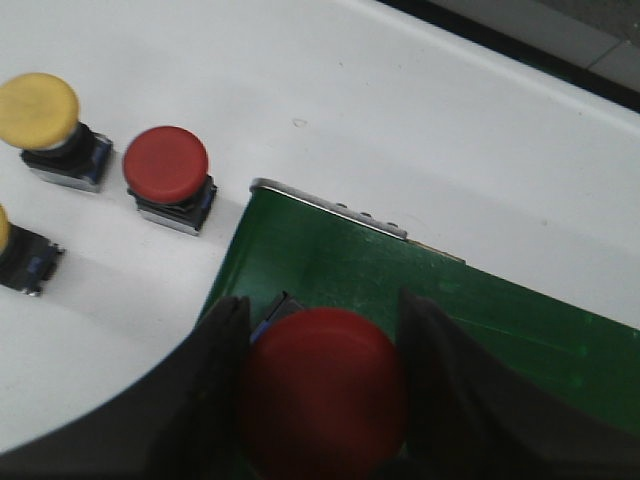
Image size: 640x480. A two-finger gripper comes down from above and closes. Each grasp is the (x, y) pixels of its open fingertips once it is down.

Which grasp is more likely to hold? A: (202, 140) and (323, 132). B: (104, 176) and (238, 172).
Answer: B

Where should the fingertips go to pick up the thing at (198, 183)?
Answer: [[113, 202], [229, 166]]

